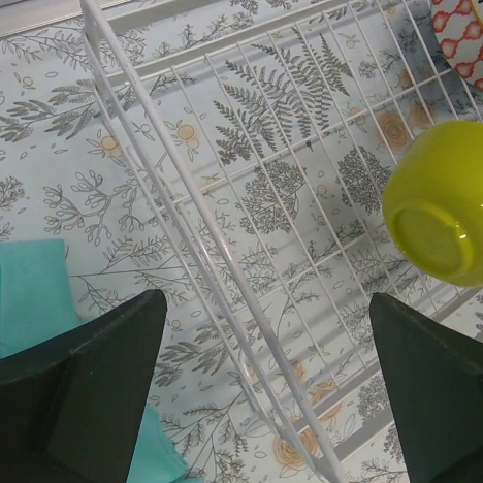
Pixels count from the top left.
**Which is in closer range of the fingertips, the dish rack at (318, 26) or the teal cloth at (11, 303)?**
Closer one's the teal cloth.

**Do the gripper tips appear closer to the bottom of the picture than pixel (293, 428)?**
No.

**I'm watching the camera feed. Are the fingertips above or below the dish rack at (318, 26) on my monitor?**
The fingertips appear below the dish rack at (318, 26) in the picture.

